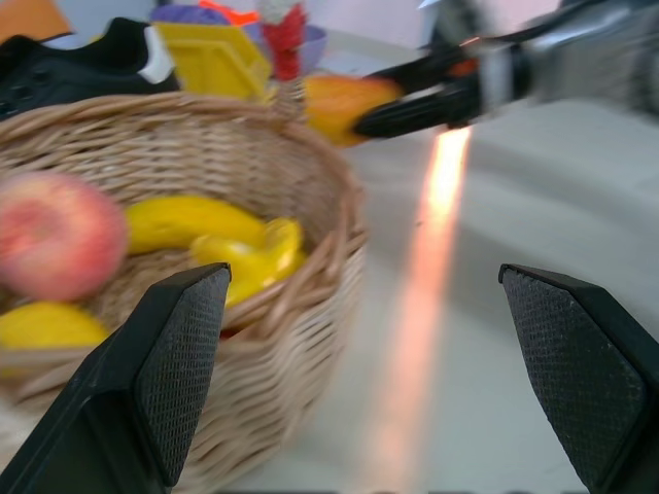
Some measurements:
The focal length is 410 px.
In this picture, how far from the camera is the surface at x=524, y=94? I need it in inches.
10 in or so.

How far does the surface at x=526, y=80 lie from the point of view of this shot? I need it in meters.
The camera is 0.25 m from the surface at x=526, y=80.

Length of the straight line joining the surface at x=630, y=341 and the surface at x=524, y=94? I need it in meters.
Straight line: 0.23 m.

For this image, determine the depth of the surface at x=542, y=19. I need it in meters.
Somewhere near 0.25 m.

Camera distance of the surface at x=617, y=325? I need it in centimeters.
7 cm, roughly.

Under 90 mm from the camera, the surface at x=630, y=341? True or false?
true

